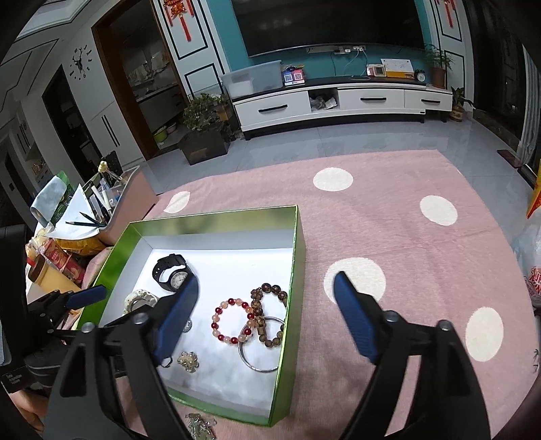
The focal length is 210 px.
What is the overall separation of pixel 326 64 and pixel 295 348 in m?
2.011

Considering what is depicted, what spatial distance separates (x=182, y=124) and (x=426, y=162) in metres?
3.808

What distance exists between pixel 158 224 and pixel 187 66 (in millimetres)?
1967

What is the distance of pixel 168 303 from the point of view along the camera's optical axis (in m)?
0.083

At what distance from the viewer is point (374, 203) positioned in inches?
11.39

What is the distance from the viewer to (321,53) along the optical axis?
4.403ft

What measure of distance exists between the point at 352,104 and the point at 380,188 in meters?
1.469

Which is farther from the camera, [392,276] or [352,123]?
[352,123]

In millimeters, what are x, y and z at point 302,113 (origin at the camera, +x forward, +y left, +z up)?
(1498, -276, 854)

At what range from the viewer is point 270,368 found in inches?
6.59

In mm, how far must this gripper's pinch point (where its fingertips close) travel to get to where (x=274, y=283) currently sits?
117

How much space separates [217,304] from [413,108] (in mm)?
1995

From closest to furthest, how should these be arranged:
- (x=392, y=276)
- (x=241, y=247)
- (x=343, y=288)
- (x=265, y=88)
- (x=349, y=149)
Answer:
(x=343, y=288) → (x=392, y=276) → (x=241, y=247) → (x=349, y=149) → (x=265, y=88)

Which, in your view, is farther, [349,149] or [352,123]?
[352,123]

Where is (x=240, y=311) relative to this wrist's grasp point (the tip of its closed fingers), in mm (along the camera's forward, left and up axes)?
(94, 32, -69)

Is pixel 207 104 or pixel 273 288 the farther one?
pixel 207 104

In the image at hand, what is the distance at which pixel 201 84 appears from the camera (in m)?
1.607

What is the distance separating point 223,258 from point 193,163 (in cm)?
163.2

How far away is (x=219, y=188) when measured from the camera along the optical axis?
419 millimetres

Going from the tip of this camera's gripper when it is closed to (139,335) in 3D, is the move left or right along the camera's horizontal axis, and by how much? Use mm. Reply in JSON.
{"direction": "left", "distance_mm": 50}

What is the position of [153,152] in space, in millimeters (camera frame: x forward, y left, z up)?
(2366, 1517, 892)

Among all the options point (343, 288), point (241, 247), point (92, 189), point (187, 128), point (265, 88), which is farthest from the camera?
point (187, 128)

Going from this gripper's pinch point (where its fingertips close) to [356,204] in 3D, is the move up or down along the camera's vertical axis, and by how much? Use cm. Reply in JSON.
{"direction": "up", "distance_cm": 6.0}

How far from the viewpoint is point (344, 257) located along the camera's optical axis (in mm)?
242

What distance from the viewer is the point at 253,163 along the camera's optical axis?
1.408 meters

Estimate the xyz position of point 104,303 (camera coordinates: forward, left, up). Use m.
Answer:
(0.220, 0.241, -0.123)

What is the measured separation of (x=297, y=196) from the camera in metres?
0.346
